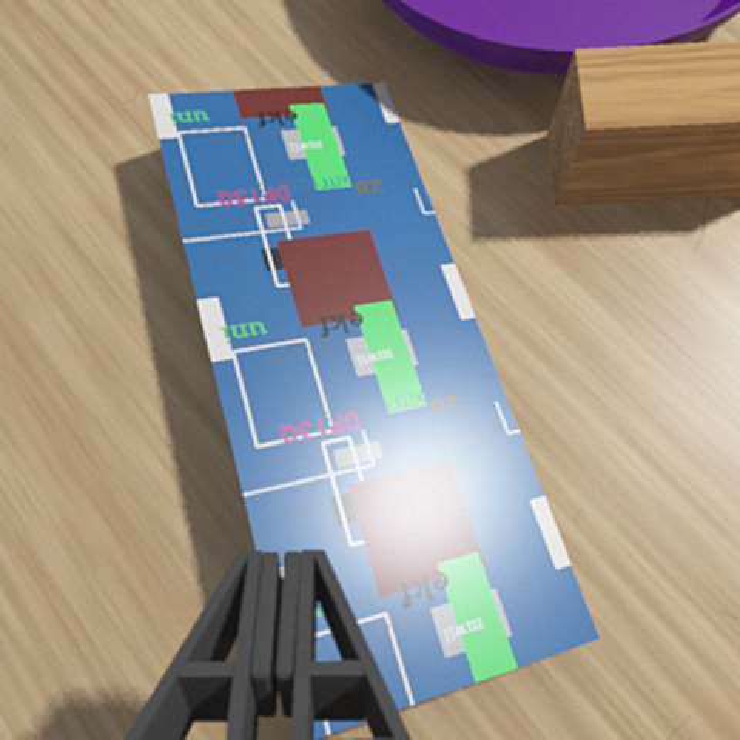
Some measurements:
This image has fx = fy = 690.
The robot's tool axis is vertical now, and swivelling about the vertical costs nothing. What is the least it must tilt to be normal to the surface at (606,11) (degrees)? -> 0
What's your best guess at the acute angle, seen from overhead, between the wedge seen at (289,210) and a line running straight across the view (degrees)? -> 73
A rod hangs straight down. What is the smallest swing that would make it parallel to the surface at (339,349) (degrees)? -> 72
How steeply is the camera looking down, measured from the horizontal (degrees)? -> 71
